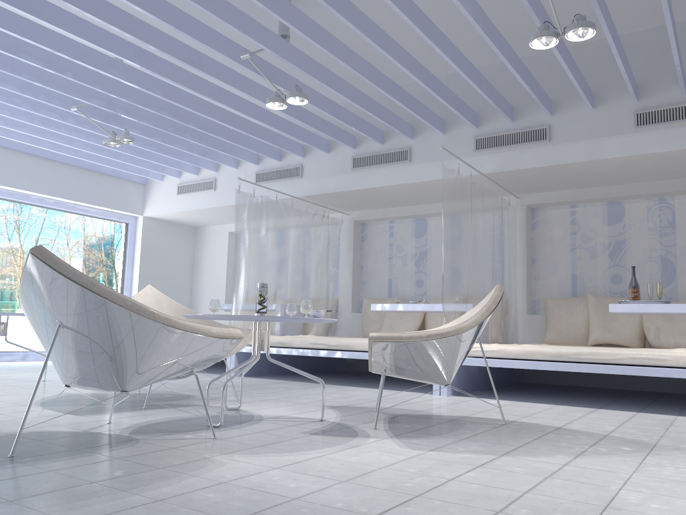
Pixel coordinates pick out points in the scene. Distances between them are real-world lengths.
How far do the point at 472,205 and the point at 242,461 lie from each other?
12.2 feet

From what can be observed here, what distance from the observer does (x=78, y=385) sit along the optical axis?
7.94 feet

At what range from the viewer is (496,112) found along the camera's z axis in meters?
5.67

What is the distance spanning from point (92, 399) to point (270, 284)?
2.82 metres

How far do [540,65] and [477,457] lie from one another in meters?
4.28

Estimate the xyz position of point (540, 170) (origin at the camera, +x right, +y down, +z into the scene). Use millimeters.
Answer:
(1833, -803, 5502)

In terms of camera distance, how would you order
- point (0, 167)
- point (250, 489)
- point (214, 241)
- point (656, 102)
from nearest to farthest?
point (250, 489) < point (656, 102) < point (0, 167) < point (214, 241)

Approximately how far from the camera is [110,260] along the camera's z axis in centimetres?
997

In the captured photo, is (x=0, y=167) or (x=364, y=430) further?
(x=0, y=167)

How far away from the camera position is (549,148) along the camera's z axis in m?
5.36

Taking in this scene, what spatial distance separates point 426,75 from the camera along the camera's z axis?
4809 millimetres

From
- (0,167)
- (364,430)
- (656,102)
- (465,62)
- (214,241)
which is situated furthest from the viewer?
(214,241)

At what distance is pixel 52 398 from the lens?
12.2 feet

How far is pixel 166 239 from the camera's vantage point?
8728 millimetres

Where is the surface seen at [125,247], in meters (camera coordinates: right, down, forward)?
(-3.05, -0.14, 8.34)

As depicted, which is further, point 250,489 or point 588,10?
point 588,10

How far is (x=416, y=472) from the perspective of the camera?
2040 millimetres

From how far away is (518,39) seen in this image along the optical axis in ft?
17.2

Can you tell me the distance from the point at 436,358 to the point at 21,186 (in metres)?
6.00

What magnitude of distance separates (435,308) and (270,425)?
2894mm

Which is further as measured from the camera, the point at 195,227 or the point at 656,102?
the point at 195,227

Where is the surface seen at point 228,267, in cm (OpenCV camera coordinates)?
(-170, 15, 879)

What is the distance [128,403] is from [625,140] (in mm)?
4360
